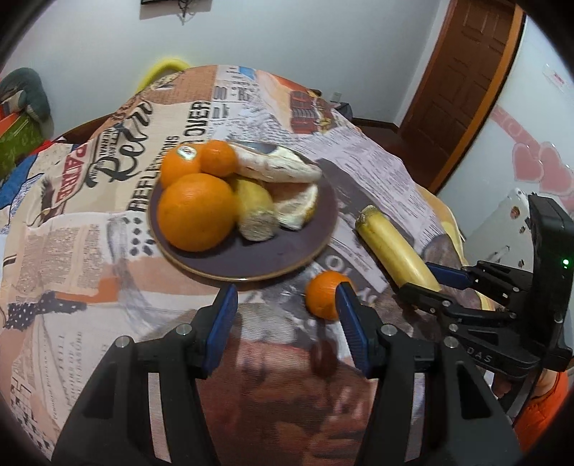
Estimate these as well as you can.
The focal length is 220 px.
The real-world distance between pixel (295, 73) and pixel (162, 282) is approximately 160.1 centimeters.
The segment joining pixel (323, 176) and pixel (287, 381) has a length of 21.1 centimeters.
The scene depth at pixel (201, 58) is 93.4 centimeters.
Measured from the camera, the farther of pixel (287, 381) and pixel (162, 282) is pixel (162, 282).
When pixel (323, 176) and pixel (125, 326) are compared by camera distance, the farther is pixel (323, 176).
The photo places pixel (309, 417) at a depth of 10.8 centimeters.
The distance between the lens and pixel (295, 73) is 126.0 centimeters.
